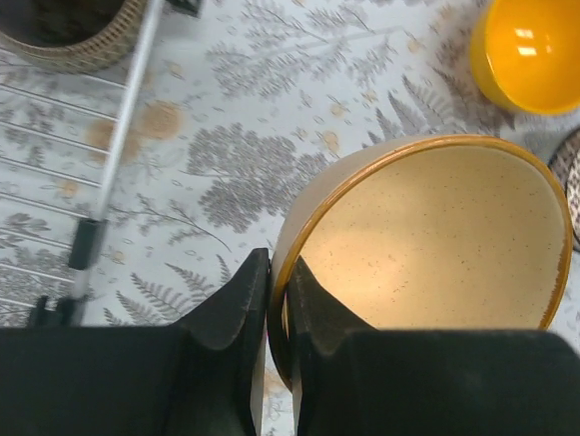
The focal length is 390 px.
[request] Length of the straight line joining the point at 367,173 and the point at 173,122? Use centimetres.
[reply] 23.9 cm
[request] How far back from the lens is the point at 78,37? Use centimetres.
[reply] 22.1 cm
[request] Under 8 cm from the camera, the point at 436,289? Yes or no?
[reply] no
[request] From this vantage point, how far off is the point at 367,173? Use centimetres.
[reply] 11.4 cm
[request] Does the camera see the point at 264,270 from a shorter distance than the point at 379,7? Yes or no?
[reply] yes
[request] Determine the distance from the point at 264,270 to the point at 207,245. Use centimetres.
[reply] 21.3 cm
